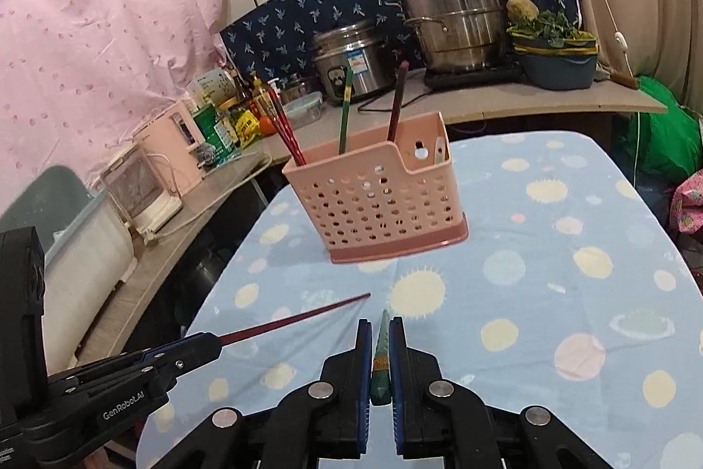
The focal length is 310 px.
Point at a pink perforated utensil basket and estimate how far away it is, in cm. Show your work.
Pixel: (380, 199)
Edges: (306, 211), (454, 175)
Apparent span = √((454 - 306)² + (211 - 175)²) = 152 px
Actual span ≈ 17.8 cm
Distance from the camera = focal length · actual span / apparent span = 310 · 17.8 / 152 = 36.3 cm
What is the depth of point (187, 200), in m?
0.691
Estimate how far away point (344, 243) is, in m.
0.393
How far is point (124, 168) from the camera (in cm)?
60.5
